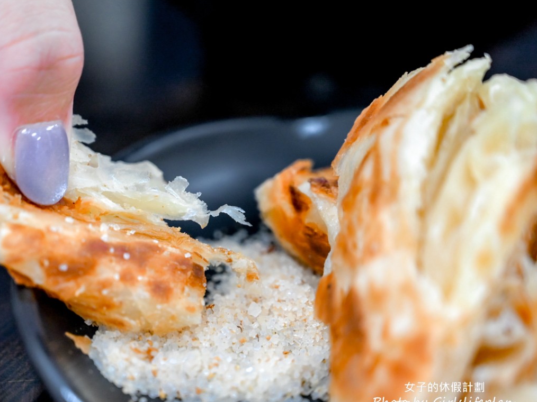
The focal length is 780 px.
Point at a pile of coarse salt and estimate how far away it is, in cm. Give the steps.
Location: (232, 345)
Edge pixels: (115, 384), (314, 318)
Size in the image = sqrt((314 - 115)**2 + (384 - 318)**2) = 210 px
Physical size ~ 3.4 cm
Distance from the camera = focal length * physical size / size in the image = 780 * 3.4 / 210 = 12.6 cm
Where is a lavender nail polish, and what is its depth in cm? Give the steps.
Location: (42, 161)
Edge pixels: (40, 123), (43, 204)
Size in the image = sqrt((43 - 40)**2 + (204 - 123)**2) = 81 px
Physical size ~ 1.3 cm
Distance from the camera = focal length * physical size / size in the image = 780 * 1.3 / 81 = 12.5 cm
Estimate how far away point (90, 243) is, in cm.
12.4
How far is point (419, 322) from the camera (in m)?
0.101
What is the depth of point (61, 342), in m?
0.122
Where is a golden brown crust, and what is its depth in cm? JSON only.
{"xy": [89, 252], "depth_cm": 12.4}
